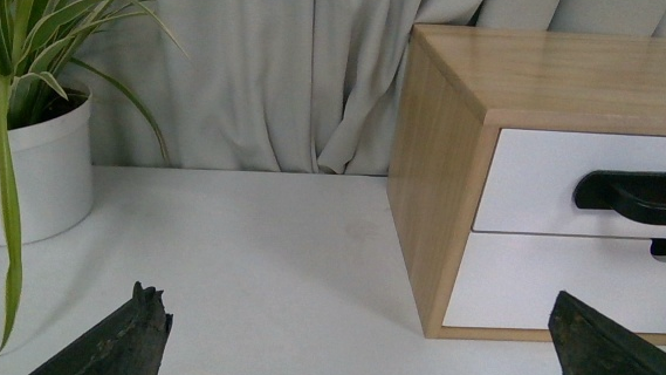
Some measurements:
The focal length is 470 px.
1. Gripper needs to go left or right to reach the potted spider plant near (5, 170)?
Left.
2. Approach-axis distance from fingertips to the potted spider plant near (5, 170), please.
251 millimetres.
